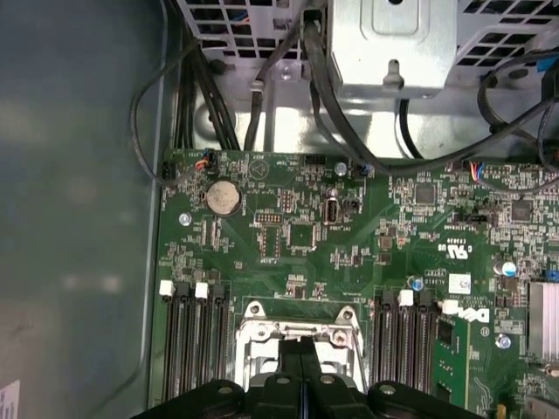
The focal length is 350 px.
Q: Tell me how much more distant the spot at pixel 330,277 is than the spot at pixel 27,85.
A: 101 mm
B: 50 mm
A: A: 101 mm
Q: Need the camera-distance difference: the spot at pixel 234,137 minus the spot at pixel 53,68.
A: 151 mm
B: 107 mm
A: B: 107 mm
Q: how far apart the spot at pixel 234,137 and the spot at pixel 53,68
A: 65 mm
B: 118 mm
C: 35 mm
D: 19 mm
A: B: 118 mm
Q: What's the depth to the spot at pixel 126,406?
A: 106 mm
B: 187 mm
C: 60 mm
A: B: 187 mm
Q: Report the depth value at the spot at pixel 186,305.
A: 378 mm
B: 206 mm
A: B: 206 mm
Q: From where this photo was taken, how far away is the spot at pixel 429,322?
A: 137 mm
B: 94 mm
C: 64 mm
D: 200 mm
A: D: 200 mm
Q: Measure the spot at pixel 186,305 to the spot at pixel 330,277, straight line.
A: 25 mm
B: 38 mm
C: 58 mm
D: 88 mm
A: D: 88 mm
